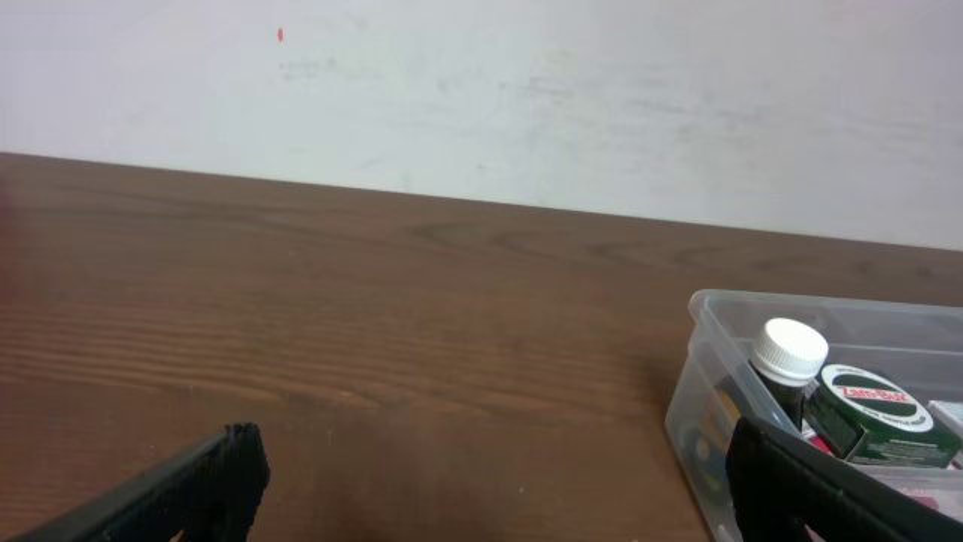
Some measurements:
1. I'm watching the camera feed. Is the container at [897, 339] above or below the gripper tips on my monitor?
above
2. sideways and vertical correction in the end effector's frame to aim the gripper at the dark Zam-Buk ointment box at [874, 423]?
right 20.8 cm / down 11.3 cm
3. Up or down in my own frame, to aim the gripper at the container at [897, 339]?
down
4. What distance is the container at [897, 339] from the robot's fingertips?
35.3 cm
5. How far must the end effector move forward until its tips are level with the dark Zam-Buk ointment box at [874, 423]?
12.6 cm
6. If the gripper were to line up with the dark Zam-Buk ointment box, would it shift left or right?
right
